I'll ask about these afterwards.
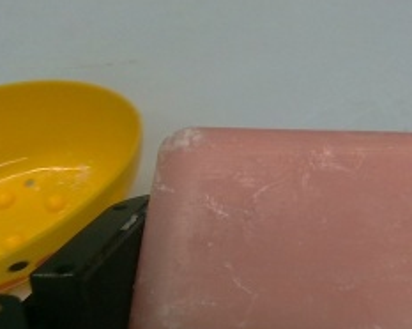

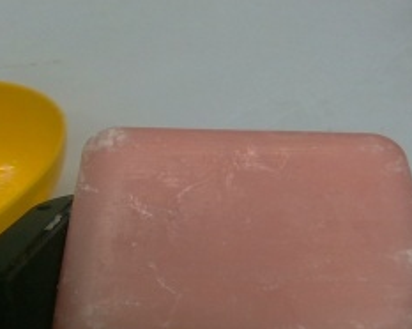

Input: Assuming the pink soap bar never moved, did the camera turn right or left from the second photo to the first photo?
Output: left
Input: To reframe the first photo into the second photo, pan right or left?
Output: right
